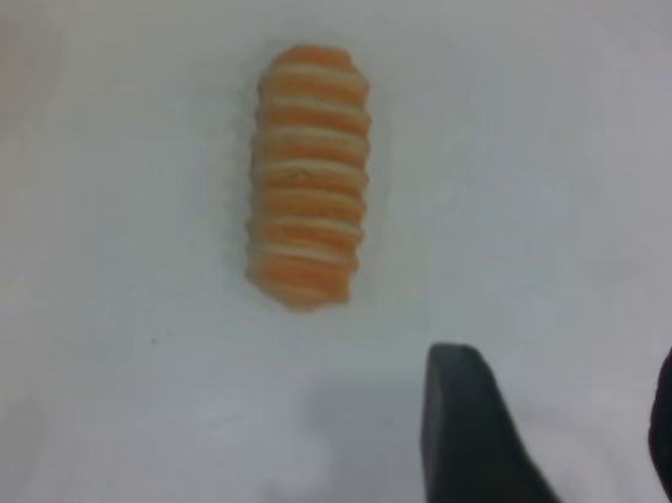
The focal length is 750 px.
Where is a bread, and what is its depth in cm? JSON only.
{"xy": [309, 143], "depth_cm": 39.8}
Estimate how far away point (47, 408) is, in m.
0.40
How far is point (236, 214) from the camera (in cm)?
42.9
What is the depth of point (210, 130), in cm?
44.3
